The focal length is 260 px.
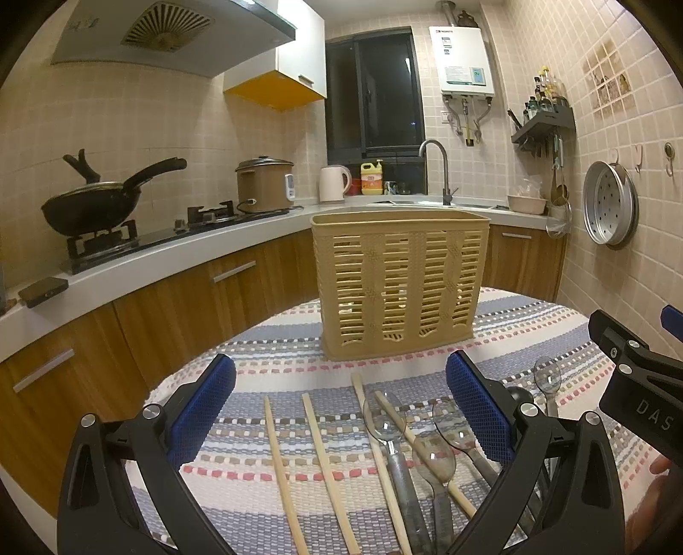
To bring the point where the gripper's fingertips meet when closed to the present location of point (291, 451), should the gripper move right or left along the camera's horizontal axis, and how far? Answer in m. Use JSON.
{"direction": "left", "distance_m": 0.038}

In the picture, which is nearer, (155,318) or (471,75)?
(155,318)

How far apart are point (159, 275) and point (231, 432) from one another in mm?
353

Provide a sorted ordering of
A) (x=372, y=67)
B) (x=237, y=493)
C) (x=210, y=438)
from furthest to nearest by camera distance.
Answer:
(x=372, y=67), (x=210, y=438), (x=237, y=493)

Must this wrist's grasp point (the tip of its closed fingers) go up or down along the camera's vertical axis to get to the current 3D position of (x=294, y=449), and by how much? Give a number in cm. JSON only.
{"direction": "down", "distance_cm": 9.4}

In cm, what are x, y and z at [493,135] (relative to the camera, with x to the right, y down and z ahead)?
(104.0, -101.0, 135.8)

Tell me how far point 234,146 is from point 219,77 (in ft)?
1.515

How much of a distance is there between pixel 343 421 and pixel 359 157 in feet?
7.130

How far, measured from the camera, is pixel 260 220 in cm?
70.1

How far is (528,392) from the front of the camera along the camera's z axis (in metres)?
0.190

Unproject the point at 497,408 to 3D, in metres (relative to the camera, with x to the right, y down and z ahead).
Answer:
(0.048, 0.038, 0.063)

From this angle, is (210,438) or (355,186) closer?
(210,438)

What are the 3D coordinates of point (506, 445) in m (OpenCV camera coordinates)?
(0.047, 0.046, 0.052)

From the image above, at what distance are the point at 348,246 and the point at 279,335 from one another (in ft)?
0.552

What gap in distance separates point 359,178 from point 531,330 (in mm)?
2036

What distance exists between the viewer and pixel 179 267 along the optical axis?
0.438 m

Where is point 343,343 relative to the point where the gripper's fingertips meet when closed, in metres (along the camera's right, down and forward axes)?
(0.003, 0.030, 0.145)

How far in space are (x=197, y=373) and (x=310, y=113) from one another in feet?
6.868

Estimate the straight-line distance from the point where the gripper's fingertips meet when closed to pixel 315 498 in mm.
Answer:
111

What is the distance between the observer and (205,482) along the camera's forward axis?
134 mm

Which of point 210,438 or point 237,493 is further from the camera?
point 210,438

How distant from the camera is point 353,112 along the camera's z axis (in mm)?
1902

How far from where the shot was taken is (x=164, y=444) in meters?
0.051

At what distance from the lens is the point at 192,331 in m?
0.503

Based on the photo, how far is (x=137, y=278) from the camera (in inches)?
14.01

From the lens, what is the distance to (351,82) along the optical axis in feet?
5.861

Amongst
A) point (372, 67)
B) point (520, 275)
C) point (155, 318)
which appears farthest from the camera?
point (372, 67)
